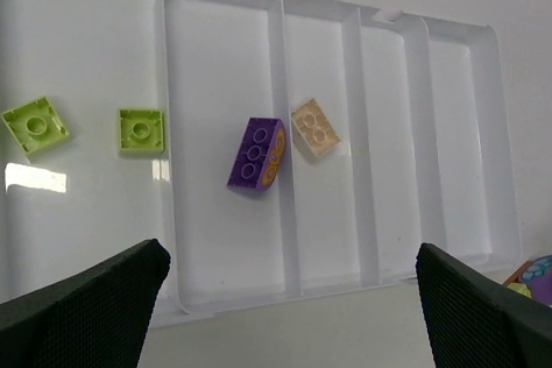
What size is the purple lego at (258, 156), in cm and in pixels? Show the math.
Real size: about 6.0 cm
Edge pixels: (248, 187), (271, 119)
Size in the image = sqrt((271 - 248)^2 + (187 - 119)^2) = 72 px
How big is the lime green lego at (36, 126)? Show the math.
Real size: about 3.3 cm
Edge pixels: (23, 105), (49, 147)
Size in the image = sqrt((49 - 23)^2 + (147 - 105)^2) = 49 px
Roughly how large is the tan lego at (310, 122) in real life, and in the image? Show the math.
Real size: about 4.7 cm
Edge pixels: (300, 107), (328, 151)
Size in the image = sqrt((328 - 300)^2 + (151 - 107)^2) = 52 px
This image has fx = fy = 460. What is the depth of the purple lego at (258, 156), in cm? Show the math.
Depth = focal length * real size / size in the image = 460 * 6.0 / 72 = 38.3 cm
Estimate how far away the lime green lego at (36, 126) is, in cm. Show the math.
Depth = focal length * real size / size in the image = 460 * 3.3 / 49 = 31.0 cm
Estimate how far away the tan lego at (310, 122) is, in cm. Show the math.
Depth = focal length * real size / size in the image = 460 * 4.7 / 52 = 41.6 cm
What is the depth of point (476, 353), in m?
0.099
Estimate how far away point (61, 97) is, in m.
0.337
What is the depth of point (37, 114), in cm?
31.5
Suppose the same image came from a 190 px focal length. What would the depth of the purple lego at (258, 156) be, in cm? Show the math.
Depth = focal length * real size / size in the image = 190 * 6.0 / 72 = 15.8 cm
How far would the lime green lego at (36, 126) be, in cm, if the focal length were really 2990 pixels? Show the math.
Depth = focal length * real size / size in the image = 2990 * 3.3 / 49 = 201.4 cm
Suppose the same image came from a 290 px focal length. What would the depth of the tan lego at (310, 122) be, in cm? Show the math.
Depth = focal length * real size / size in the image = 290 * 4.7 / 52 = 26.2 cm
